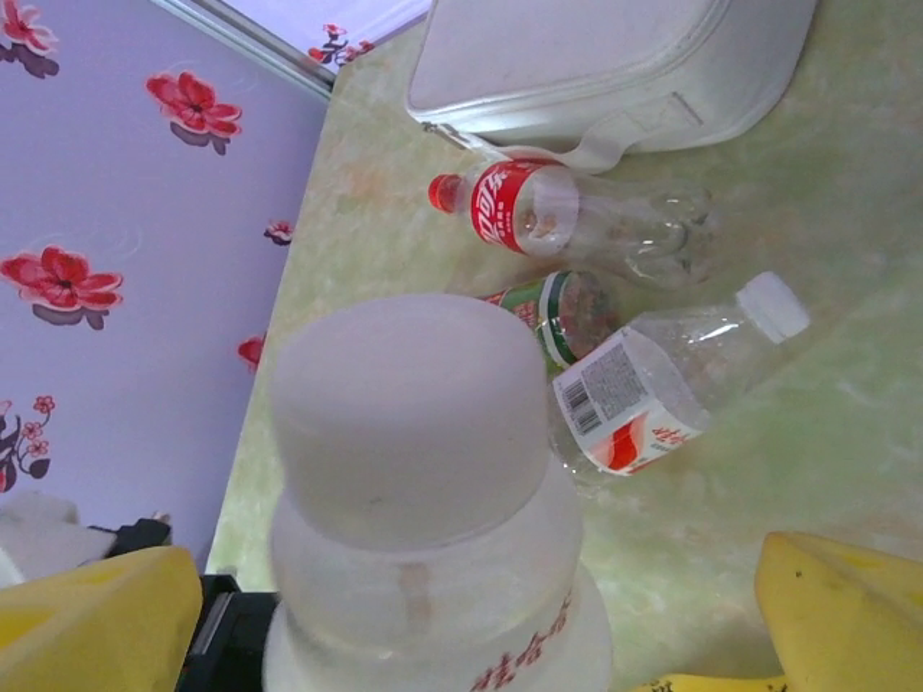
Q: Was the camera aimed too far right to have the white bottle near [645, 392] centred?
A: no
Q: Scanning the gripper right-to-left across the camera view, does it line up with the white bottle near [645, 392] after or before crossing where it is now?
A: before
